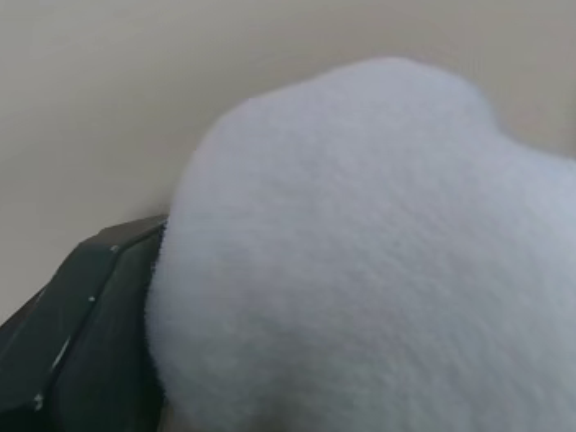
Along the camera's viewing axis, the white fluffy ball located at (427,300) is 6 cm out.
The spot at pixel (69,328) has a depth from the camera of 7 cm.
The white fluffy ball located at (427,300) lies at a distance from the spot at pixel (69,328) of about 4 cm.
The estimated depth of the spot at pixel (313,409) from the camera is 7 cm.
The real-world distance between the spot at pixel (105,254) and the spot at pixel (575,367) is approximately 5 cm.
